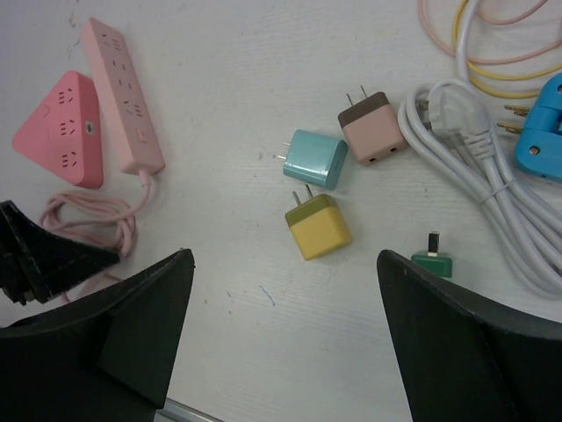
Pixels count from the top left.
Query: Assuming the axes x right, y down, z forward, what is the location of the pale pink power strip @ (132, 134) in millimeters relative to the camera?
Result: -170, -90, 374
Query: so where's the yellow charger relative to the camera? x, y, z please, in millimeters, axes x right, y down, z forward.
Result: 25, 10, 280
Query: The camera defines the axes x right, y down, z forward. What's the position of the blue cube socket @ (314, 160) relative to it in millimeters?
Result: 22, -46, 282
